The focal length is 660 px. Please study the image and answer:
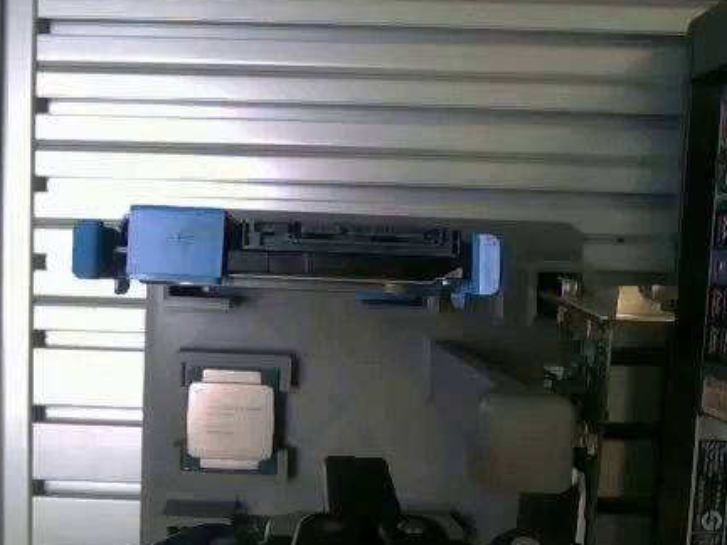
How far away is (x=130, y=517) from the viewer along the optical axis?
335 mm

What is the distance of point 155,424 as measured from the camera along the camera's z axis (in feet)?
1.077

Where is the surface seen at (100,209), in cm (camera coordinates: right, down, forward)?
(-13.7, -3.3, 33.3)

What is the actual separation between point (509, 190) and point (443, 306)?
69mm

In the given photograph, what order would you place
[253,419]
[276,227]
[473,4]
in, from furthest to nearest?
[473,4] > [253,419] > [276,227]

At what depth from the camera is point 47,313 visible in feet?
1.088

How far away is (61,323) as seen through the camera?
33.2 cm

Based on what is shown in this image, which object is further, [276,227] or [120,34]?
[120,34]

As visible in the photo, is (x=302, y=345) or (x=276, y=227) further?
(x=302, y=345)

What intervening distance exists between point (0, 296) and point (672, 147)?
0.357 metres

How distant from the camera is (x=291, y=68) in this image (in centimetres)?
34.0

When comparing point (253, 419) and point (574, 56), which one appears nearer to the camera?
point (253, 419)

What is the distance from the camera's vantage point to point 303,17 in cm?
34.0

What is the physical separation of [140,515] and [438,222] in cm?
21.8

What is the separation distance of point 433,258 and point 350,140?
6.75 inches

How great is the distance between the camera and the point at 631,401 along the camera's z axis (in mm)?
353

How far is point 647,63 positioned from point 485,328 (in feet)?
0.519

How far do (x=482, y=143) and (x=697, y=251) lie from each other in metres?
0.115

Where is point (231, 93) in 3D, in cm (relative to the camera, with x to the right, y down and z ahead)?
(-6.8, -9.2, 33.7)

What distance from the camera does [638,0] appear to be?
35.1 centimetres

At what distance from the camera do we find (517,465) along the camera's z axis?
199 millimetres

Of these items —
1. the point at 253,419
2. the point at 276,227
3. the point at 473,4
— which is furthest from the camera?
the point at 473,4

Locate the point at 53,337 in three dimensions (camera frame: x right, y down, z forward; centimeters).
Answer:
(-16.4, 3.4, 33.5)
